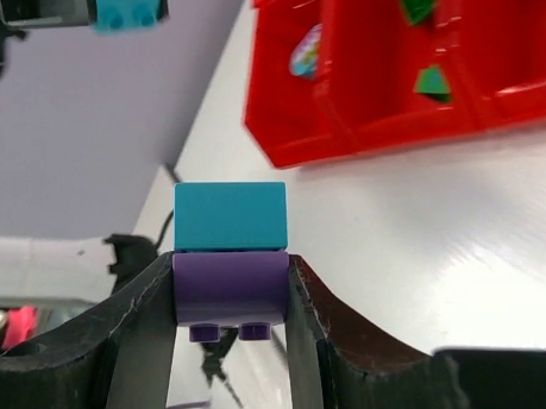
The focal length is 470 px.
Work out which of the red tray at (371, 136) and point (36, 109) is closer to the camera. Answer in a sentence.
The nearer one is the red tray at (371, 136).
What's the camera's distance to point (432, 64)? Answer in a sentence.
Point (432, 64) sits about 407 mm away.
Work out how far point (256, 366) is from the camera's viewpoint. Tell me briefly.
533 mm.
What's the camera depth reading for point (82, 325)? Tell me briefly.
Maybe 86 mm.
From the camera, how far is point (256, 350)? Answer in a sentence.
I'd estimate 538 mm.
